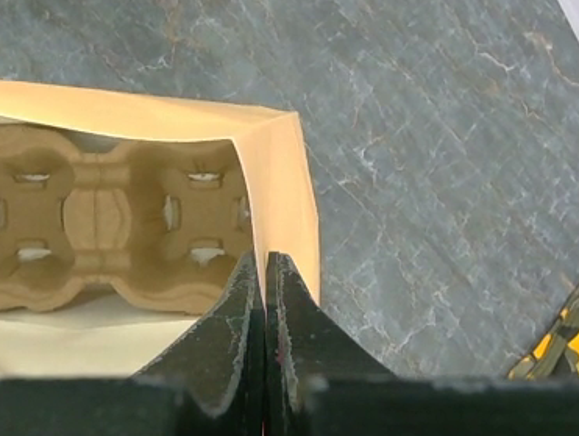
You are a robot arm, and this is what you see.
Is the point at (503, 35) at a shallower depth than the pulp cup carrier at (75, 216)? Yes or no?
No.
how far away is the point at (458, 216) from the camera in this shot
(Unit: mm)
538 millimetres.
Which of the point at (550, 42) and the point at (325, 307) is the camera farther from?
The point at (550, 42).
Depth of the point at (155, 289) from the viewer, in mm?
345 millimetres.
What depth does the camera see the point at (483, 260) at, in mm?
542 millimetres.
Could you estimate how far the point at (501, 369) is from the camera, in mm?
533 millimetres.
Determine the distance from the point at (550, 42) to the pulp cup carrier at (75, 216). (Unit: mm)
501 millimetres.
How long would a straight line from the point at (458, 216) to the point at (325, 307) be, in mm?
151 millimetres.
